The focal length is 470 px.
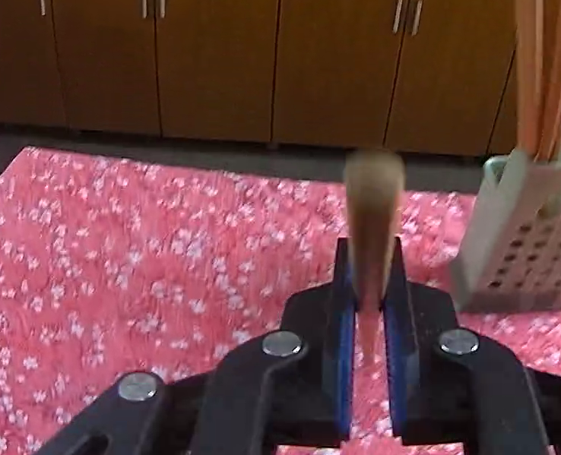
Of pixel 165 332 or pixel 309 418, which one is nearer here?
pixel 309 418

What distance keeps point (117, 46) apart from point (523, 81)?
1.39m

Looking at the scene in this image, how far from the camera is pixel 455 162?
5.201 feet

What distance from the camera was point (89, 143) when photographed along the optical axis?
61.23 inches

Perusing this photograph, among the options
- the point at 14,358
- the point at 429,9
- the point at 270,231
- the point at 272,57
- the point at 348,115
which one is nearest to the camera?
the point at 14,358

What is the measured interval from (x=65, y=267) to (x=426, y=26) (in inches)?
48.24

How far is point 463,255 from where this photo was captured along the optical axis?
331mm

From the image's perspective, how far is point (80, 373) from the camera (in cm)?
27.6

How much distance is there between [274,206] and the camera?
410 mm

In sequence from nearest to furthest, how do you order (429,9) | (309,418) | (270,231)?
(309,418)
(270,231)
(429,9)

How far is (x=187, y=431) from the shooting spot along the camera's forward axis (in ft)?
0.25

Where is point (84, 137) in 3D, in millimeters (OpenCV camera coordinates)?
(-724, -295, 1583)

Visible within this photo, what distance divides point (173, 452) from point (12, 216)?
377 millimetres

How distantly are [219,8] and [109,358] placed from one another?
1180 mm

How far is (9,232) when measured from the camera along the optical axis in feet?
1.18

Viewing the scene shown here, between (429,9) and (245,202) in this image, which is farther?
(429,9)

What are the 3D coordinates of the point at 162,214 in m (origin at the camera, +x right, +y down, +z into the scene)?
(-0.102, -0.008, 0.393)

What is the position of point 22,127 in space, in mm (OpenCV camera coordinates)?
(-1017, -329, 1590)

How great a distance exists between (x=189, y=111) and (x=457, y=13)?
0.90 meters

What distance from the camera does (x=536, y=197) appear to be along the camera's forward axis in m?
0.24

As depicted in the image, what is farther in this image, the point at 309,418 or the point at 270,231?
the point at 270,231

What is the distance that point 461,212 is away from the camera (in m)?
0.41

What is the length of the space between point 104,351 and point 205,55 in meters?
1.20
